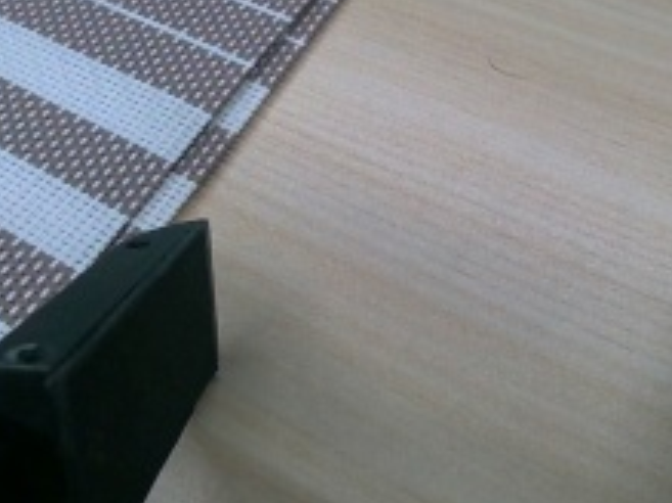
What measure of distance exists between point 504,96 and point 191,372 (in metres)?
0.076

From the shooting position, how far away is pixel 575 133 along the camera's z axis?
11.7cm

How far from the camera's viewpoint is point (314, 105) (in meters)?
0.125

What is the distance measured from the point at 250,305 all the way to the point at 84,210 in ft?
0.114

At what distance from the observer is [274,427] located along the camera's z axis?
0.336ft

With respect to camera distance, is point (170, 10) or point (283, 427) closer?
point (283, 427)

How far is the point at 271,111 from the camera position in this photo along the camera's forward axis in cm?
12.6

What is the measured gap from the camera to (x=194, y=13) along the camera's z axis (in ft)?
0.450

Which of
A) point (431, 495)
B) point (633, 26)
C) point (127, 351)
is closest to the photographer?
point (127, 351)

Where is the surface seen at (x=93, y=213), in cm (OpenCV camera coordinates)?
(-4.1, -0.7, 12.0)

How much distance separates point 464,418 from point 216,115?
0.070m

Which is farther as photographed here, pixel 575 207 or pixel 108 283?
pixel 575 207

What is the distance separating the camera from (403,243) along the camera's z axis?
4.41 inches

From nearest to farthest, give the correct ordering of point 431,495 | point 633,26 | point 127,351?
1. point 127,351
2. point 431,495
3. point 633,26

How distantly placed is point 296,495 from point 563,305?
0.049m

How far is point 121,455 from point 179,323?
0.016 metres

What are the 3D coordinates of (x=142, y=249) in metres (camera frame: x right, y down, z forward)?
(-0.021, 0.000, 0.077)

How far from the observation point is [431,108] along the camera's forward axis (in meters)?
0.122

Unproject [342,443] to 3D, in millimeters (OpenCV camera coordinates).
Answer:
(1, 28, 100)

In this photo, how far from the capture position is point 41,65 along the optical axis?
5.32 inches

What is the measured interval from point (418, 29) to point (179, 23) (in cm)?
4.8

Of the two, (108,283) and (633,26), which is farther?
(633,26)

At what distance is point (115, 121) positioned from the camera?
0.127 metres
